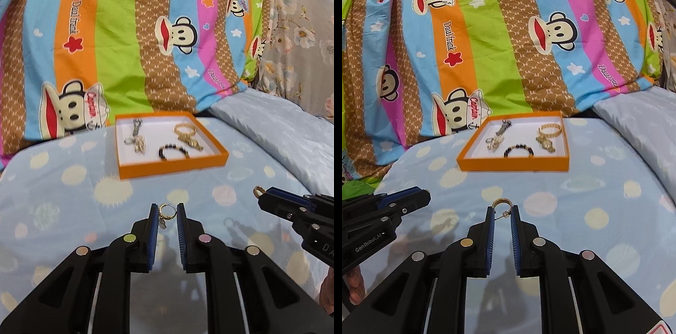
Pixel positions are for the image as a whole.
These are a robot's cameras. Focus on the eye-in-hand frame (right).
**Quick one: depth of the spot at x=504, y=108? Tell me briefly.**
Estimated at 504 millimetres.

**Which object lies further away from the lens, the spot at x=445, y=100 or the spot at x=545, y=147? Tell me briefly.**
the spot at x=445, y=100

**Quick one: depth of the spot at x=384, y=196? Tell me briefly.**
137 millimetres or so.

